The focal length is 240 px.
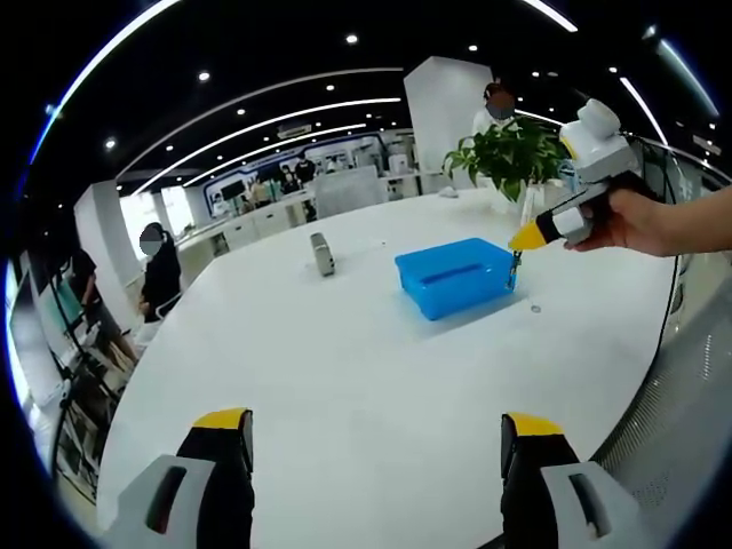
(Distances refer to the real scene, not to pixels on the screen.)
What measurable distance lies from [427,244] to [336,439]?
469 mm

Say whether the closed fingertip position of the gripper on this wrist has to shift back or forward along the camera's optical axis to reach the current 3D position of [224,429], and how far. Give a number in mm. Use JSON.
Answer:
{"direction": "back", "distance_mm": 44}

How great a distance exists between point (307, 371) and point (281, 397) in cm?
4.7

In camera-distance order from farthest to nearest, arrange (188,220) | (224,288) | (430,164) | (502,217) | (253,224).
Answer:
1. (188,220)
2. (430,164)
3. (253,224)
4. (502,217)
5. (224,288)

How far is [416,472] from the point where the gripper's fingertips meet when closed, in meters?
0.099

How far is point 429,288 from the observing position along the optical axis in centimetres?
28.8

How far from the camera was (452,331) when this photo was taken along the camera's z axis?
11.58 inches

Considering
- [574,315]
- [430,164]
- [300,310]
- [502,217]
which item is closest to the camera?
[574,315]

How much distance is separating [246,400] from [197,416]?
8.7cm

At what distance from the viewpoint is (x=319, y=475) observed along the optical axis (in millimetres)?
164

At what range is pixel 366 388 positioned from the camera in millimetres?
244

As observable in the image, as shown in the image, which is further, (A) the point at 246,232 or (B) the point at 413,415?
(A) the point at 246,232

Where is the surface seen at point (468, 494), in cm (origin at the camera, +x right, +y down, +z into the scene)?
(6.9, 15.3, 12.9)

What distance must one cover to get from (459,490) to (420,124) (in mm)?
3975

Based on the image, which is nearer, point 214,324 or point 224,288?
point 214,324

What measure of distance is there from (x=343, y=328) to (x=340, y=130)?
18.306 feet

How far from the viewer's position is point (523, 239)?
216 millimetres

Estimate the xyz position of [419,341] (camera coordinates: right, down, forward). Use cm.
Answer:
(5.0, 5.7, 29.2)

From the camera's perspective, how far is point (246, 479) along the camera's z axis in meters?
0.058

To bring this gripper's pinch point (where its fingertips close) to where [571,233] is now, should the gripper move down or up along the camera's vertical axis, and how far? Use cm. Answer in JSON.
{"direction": "up", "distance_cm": 11.8}

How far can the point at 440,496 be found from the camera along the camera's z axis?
13.3 centimetres

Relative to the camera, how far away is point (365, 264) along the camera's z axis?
1.681 feet

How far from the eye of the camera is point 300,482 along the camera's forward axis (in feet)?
0.519

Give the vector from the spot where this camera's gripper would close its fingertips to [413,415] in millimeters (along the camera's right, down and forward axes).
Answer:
(29, 55, 90)

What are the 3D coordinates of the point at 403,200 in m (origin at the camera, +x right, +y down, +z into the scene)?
(0.114, -0.439, 1.056)

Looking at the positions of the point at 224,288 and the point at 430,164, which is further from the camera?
the point at 430,164

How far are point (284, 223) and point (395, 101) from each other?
393.2 centimetres
